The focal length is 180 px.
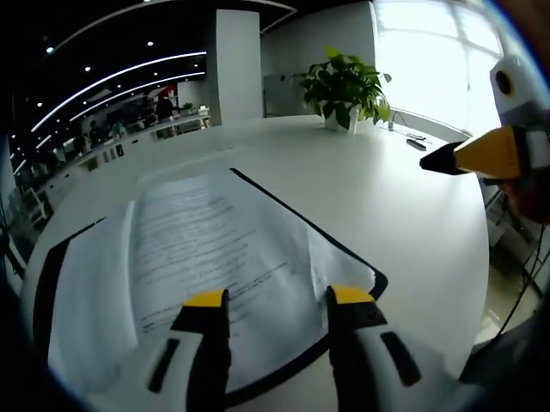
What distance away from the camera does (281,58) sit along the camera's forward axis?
2.640 metres

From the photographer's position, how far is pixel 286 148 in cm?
44.9

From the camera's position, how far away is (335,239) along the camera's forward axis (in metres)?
0.177

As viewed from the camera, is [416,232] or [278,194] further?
[278,194]

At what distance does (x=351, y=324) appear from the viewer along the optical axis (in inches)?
2.66

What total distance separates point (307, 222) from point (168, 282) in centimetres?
15.3

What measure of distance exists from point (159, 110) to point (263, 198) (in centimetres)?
465.8

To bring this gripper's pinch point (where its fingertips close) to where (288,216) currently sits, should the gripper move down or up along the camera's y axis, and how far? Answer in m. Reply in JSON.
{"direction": "up", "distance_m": 0.047}

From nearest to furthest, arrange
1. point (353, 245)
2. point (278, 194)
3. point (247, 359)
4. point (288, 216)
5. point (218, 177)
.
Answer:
point (247, 359) < point (353, 245) < point (288, 216) < point (278, 194) < point (218, 177)

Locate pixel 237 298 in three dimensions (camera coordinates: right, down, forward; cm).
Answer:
(-2.8, 6.5, 11.2)

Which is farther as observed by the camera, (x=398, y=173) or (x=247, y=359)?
(x=398, y=173)

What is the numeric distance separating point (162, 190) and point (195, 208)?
0.300ft

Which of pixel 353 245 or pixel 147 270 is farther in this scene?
pixel 353 245

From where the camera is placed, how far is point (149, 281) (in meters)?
0.117

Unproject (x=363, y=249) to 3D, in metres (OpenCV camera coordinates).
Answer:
(0.085, 0.044, 0.163)

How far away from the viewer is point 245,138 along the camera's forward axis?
0.567m

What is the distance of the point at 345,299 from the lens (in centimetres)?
8.8

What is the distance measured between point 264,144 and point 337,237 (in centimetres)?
38.1

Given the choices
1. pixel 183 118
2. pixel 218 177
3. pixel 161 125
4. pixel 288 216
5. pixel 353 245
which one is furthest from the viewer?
pixel 183 118

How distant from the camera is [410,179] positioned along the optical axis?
0.296m

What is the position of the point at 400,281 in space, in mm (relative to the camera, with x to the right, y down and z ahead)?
(110, 69, 125)

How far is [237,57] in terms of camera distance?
1.976m

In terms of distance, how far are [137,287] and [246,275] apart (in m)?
0.103

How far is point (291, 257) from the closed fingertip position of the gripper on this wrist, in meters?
0.033

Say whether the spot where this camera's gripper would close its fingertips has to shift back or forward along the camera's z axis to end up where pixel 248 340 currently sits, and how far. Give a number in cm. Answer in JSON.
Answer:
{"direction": "back", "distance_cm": 2.8}

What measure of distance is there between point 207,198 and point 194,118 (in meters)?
2.376

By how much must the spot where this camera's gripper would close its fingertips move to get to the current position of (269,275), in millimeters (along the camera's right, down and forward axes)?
(-10, -6, 14)
